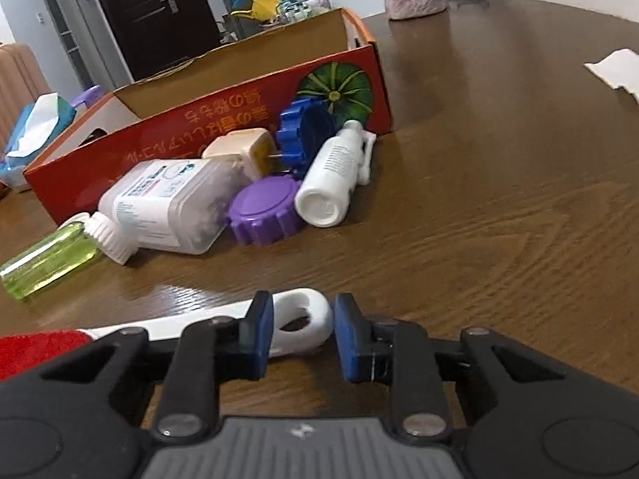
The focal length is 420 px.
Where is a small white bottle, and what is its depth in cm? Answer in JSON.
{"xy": [341, 165], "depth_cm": 23.9}
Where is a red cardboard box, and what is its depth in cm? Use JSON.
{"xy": [205, 109], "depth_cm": 29.5}
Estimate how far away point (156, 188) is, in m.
0.255
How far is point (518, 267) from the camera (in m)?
0.168
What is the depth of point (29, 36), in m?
2.432
